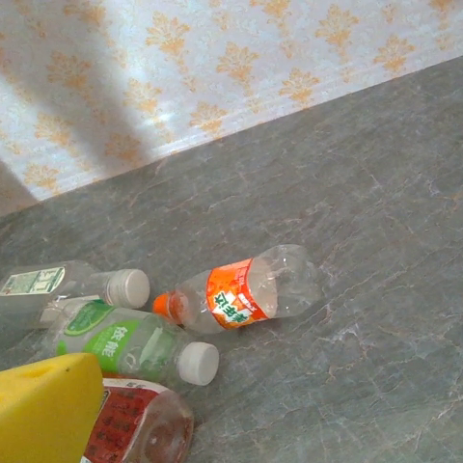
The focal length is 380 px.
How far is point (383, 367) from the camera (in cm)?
29.1
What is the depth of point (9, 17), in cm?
44.3
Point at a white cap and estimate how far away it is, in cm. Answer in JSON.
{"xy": [199, 359], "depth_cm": 29.2}
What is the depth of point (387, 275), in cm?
34.4
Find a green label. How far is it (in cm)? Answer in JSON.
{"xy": [95, 311], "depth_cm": 33.9}
